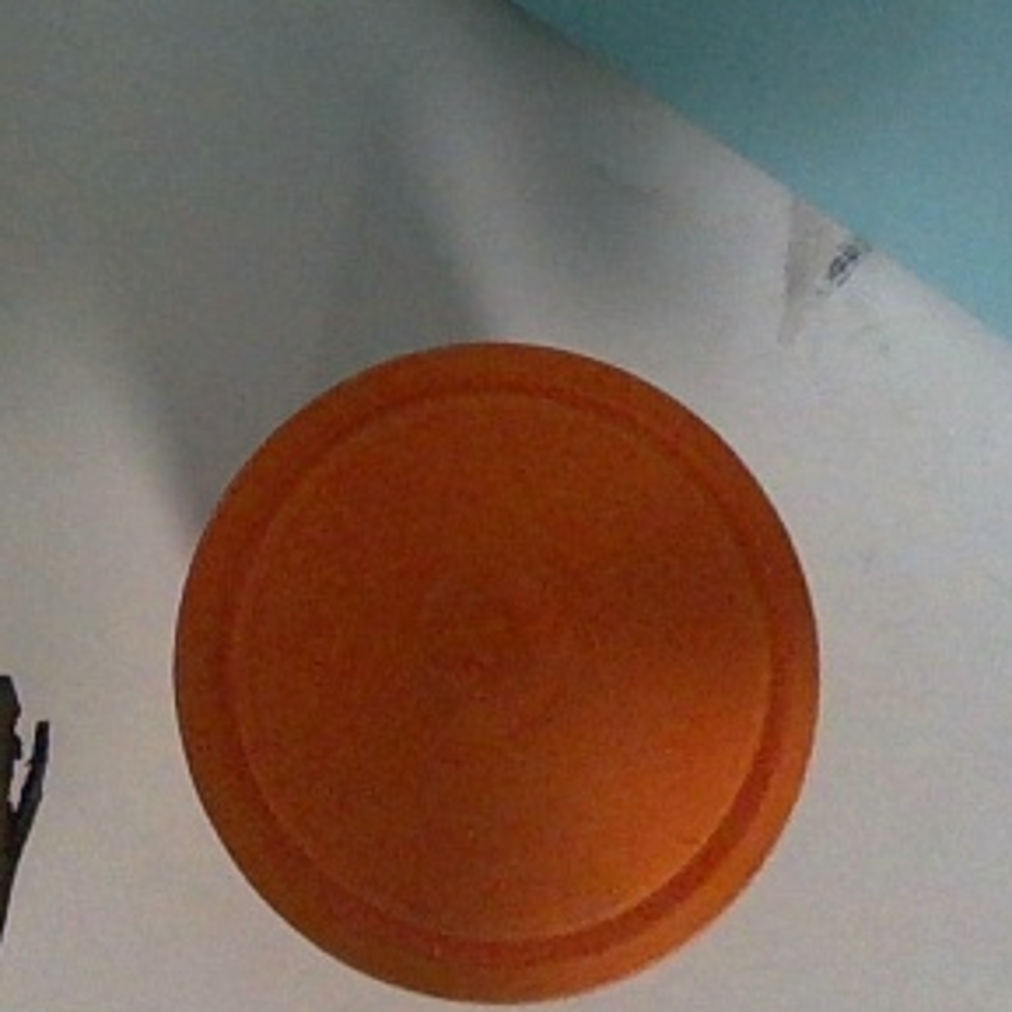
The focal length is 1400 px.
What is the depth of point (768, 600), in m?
0.101
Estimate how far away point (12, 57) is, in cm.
18.8
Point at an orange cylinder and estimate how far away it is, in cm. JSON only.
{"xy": [495, 674], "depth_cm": 9.9}
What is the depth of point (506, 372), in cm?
10.8
